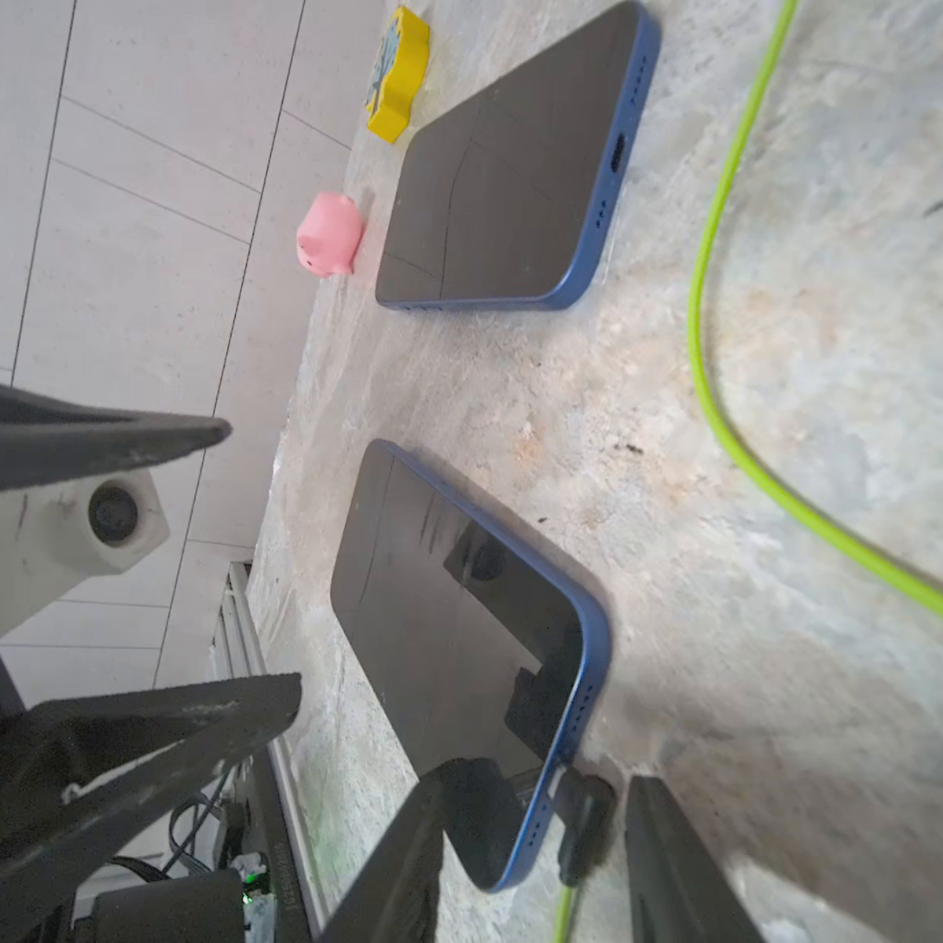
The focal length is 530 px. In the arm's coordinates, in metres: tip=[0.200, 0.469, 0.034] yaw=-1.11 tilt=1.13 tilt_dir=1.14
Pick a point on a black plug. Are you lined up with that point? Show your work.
Black plug: pixel (586, 797)
Spot straight below the gripper: (596, 793)
Error right in the image ~ -0.002 m
Error up in the image ~ 0.000 m
Image right, in the arm's axes = (cos(yaw), sin(yaw)) = (cos(-1.11), sin(-1.11)) = (0.445, -0.896)
Image up, in the arm's axes = (-sin(yaw), cos(yaw)) = (0.896, 0.445)
Move = error right * image right + error up * image up = -0.002 * (0.445, -0.896) + 0.000 * (0.896, 0.445) = (-0.001, 0.002) m
Target = tip + move = (0.200, 0.469) + (-0.001, 0.002) = (0.199, 0.471) m
Distance to move = sqrt((-0.001)**2 + 0.002**2) = 0.002 m
Lined up (within 0.02 m)? 0.002 < 0.02, so yes
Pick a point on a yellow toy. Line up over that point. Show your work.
Yellow toy: pixel (403, 47)
Spot straight below the gripper: (596, 793)
Error right in the image ~ -0.109 m
Error up in the image ~ 0.306 m
Image right, in the arm's axes = (cos(yaw), sin(yaw)) = (cos(-1.11), sin(-1.11)) = (0.445, -0.896)
Image up, in the arm's axes = (-sin(yaw), cos(yaw)) = (0.896, 0.445)
Move = error right * image right + error up * image up = -0.109 * (0.445, -0.896) + 0.306 * (0.896, 0.445) = (0.226, 0.234) m
Target = tip + move = (0.200, 0.469) + (0.226, 0.234) = (0.426, 0.703) m
Distance to move = sqrt(0.226**2 + 0.234**2) = 0.325 m
Already lined up (within 0.02 m)? 0.325 >= 0.02, so no
